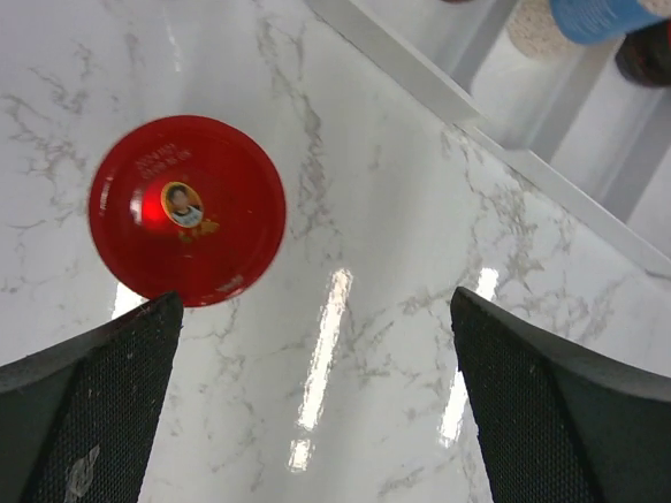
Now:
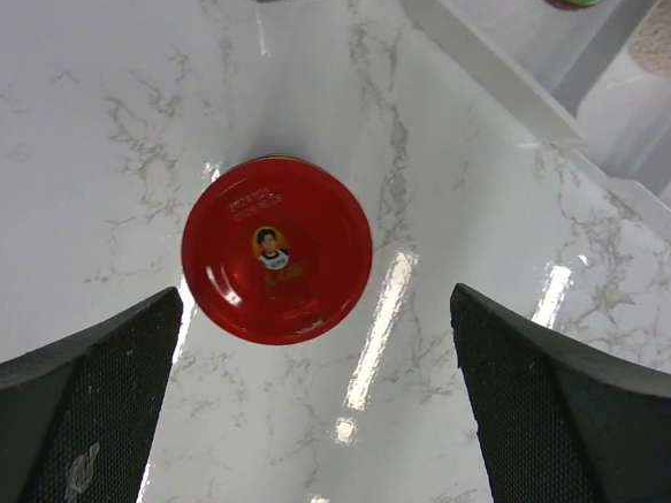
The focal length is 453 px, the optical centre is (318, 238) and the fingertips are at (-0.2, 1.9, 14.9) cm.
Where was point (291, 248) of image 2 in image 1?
[203, 204]
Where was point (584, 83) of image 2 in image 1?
[475, 66]
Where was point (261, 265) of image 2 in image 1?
[174, 223]
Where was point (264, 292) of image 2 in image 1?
[178, 251]
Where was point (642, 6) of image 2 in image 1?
out of view
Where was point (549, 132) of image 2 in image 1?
[451, 114]
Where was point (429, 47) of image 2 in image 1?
[333, 38]
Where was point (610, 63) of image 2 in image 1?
[493, 46]
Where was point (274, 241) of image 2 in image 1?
[185, 197]
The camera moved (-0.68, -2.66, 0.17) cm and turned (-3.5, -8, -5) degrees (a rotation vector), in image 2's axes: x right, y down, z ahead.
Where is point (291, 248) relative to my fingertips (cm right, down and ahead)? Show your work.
In image 1: (203, 204)
Lens distortion: small
With the camera's turn undone = (203, 204) rotated by (3.5, 8, 5) degrees = (272, 170)
Parallax in y = 170 - 248 = -78 px
Pixels from centre = 170 - 238 = -68 px
Depth = (focal length * move down - pixels from centre * move ahead) / parallax = (453 * (-2.66) - (-68) * 0.17) / (-78) = (-1204.98 - (-11.56)) / (-78) = -1193.42 / (-78) = 15.3 cm
Right of the camera = (x - centre x) * depth / focal length = (291 - 318) * 15.3 / 453 = -0.9 cm
Down from the camera = (y - centre y) * depth / focal length = (248 - 238) * 15.3 / 453 = 0.3 cm
From the fingertips = (right, down, depth) - fingertips = (-0.9, 0.3, 15.3) - (-0.2, 1.9, 14.9) = (-0.7, -1.6, 0.4) cm
If I closed now, would that point be between the fingertips? maybe
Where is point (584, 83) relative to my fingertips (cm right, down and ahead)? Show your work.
In image 1: (475, 66)
Lens distortion: small
With the camera's turn undone = (475, 66) rotated by (3.5, 8, 5) degrees = (573, 40)
Parallax in y = 40 - 83 = -43 px
Pixels from centre = 40 - 238 = -198 px
Depth = (focal length * move down - pixels from centre * move ahead) / parallax = (453 * (-2.66) - (-198) * 0.17) / (-43) = (-1204.98 - (-33.66)) / (-43) = -1171.32 / (-43) = 27.2 cm
Right of the camera ≈ 16.2 cm
Down from the camera ≈ -9.5 cm
From the fingertips = (right, down, depth) - fingertips = (16.2, -9.5, 27.2) - (-0.2, 1.9, 14.9) = (16.4, -11.4, 12.3) cm
If I closed now, would that point be between the fingertips? no
